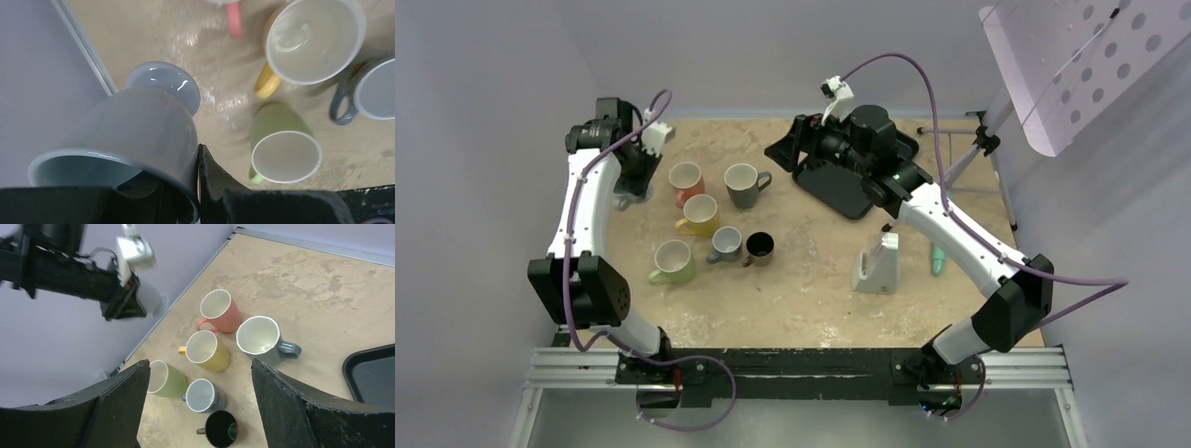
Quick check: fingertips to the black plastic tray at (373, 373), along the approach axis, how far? 119 millimeters.
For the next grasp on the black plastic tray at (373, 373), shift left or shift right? Right.
